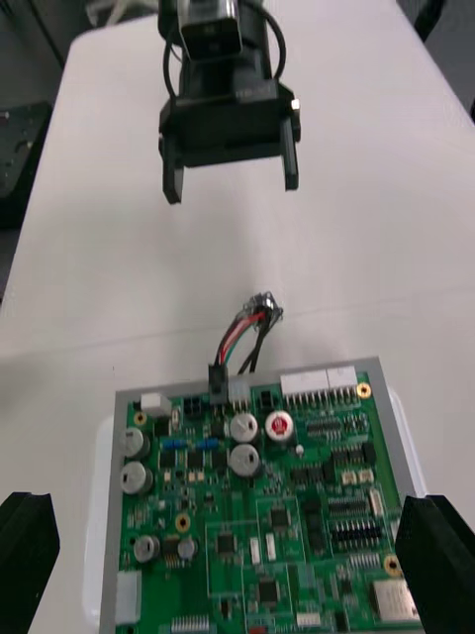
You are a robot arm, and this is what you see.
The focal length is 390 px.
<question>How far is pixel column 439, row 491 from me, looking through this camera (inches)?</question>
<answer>approx. 13.8 inches</answer>
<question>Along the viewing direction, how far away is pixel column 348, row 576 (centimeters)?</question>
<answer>approx. 21.4 centimeters</answer>
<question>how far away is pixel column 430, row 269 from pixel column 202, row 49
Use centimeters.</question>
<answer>approx. 34.3 centimeters</answer>
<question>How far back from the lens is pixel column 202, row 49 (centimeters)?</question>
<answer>approx. 30.2 centimeters</answer>
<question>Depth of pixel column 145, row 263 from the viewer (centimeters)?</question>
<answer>approx. 55.5 centimeters</answer>
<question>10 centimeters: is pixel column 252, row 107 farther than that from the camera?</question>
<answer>yes</answer>
